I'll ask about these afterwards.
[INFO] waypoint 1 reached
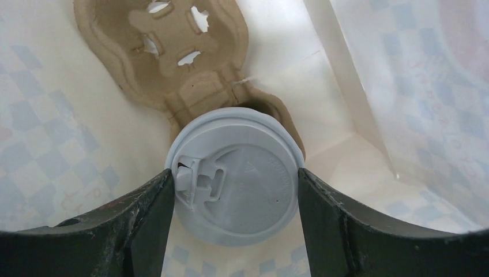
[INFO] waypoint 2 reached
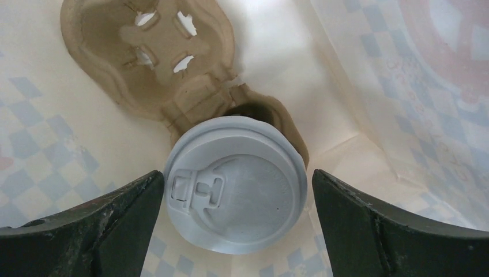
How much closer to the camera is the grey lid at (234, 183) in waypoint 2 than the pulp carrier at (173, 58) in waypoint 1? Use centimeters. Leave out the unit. 7.8
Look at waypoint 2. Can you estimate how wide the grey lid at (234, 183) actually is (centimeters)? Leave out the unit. 8.1
